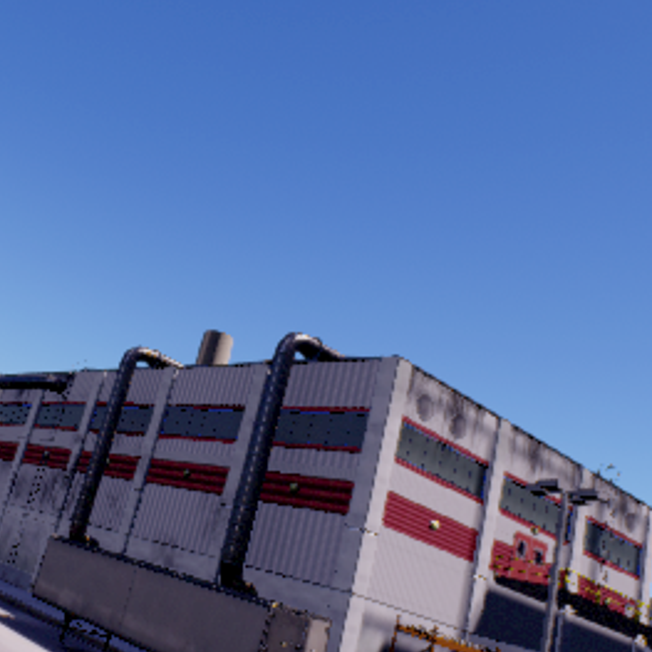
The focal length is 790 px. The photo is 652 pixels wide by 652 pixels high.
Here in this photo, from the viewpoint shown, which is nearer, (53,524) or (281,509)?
(281,509)

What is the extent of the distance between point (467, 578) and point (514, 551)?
3926mm

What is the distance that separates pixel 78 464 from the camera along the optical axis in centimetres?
4957

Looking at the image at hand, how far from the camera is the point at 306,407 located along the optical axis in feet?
126

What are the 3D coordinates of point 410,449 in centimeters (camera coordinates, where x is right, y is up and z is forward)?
(324, -549, 3628)

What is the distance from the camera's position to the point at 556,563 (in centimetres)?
2796

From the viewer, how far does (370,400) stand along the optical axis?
3595cm

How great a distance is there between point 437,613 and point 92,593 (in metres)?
15.2

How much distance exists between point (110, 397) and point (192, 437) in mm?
6933

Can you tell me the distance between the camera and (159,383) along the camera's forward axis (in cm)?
4709

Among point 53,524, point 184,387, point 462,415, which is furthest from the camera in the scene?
point 53,524

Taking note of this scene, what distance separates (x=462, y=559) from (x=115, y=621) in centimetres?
1656

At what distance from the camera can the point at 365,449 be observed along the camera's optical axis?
114 feet

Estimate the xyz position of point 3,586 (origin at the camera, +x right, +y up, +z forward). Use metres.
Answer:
(-19.66, -16.01, 45.26)

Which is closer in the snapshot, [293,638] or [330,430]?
[293,638]

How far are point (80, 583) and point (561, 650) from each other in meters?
25.0

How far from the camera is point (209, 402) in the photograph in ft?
142

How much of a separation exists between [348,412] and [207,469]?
30.4ft

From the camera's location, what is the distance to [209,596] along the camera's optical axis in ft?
85.8

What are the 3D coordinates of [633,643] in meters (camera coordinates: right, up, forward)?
(16.29, -17.81, 49.21)

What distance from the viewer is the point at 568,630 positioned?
44002mm

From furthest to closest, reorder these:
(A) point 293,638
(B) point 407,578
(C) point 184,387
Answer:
1. (C) point 184,387
2. (B) point 407,578
3. (A) point 293,638

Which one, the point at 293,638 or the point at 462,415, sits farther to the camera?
the point at 462,415
